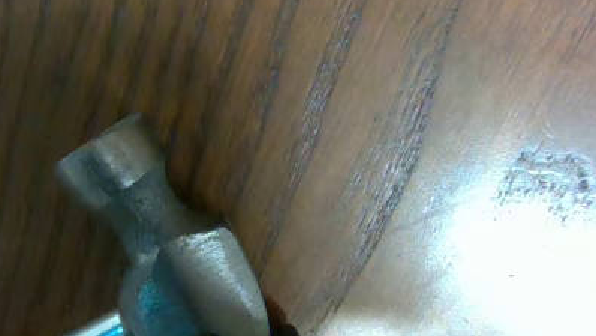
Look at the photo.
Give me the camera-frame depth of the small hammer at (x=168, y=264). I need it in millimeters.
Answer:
81 mm
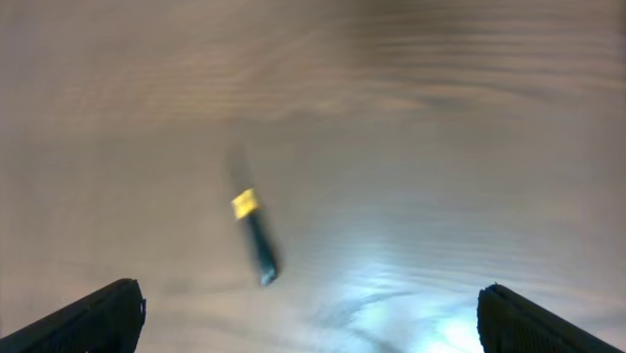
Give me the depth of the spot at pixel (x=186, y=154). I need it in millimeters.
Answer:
403 mm
